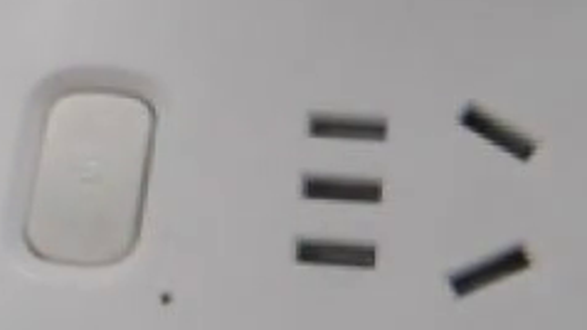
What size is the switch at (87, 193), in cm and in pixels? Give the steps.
Real span ≈ 1.7 cm
Edge pixels: (75, 265), (104, 95)
Span in the image = sqrt((104 - 75)^2 + (265 - 95)^2) = 172 px
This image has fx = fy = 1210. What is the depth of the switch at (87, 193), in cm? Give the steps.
Depth = focal length * real span / span in the image = 1210 * 1.7 / 172 = 12.0 cm
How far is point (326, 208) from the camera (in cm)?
11.4
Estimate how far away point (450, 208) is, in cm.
11.3
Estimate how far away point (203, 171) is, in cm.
11.7
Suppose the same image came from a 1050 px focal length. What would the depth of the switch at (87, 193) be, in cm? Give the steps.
Depth = focal length * real span / span in the image = 1050 * 1.7 / 172 = 10.4 cm
